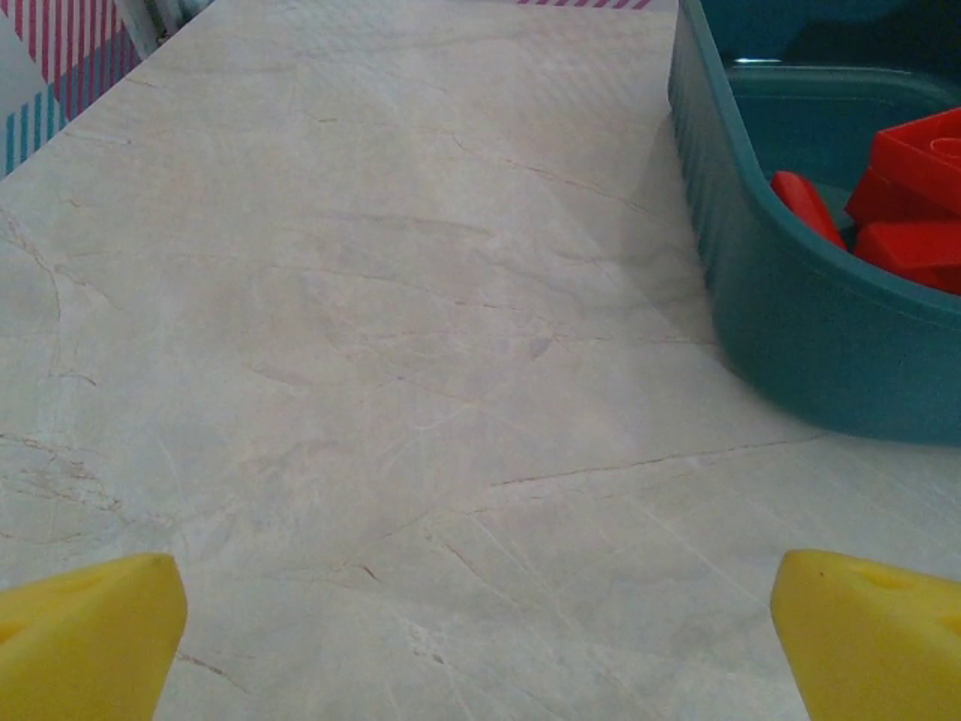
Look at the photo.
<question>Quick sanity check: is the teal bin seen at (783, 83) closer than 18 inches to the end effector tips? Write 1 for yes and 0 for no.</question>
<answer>1</answer>
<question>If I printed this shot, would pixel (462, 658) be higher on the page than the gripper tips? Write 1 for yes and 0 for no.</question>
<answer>0</answer>
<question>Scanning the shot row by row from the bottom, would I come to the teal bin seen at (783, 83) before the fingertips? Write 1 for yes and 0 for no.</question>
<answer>0</answer>
